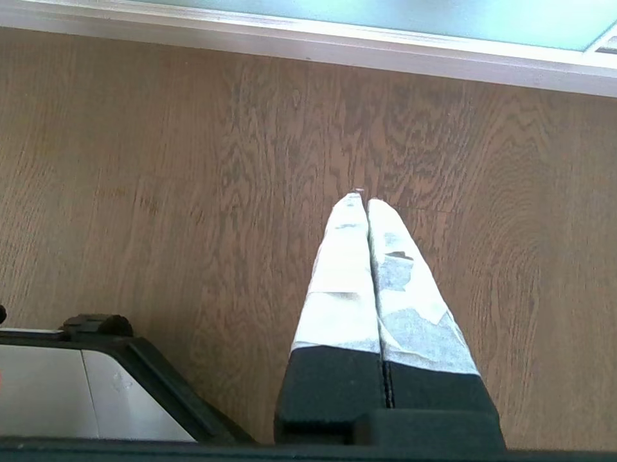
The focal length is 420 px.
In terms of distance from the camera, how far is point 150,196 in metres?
0.69

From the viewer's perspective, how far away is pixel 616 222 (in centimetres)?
64.6

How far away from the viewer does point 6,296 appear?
0.69 m

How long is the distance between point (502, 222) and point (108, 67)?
709mm

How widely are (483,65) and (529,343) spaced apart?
0.45m

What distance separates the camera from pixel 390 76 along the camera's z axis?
0.69 metres

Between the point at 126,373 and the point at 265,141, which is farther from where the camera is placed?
the point at 265,141

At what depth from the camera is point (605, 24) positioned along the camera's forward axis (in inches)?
20.77

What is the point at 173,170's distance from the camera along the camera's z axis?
2.272 feet

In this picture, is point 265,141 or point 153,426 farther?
point 265,141

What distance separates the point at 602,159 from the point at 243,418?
0.71 meters

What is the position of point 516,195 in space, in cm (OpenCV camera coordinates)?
(33.8, -5.8, 65.7)

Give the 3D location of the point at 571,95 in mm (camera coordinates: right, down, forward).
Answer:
(438, -225, 666)

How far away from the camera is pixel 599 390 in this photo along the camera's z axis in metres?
0.62

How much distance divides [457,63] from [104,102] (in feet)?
1.93

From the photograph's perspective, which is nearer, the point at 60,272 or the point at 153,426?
the point at 153,426

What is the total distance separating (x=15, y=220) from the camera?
699mm

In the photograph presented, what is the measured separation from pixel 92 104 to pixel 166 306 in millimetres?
364

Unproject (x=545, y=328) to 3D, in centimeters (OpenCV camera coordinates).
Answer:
(37.6, 15.5, 63.7)

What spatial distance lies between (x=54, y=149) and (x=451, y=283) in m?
0.69

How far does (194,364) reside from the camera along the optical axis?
0.66 m
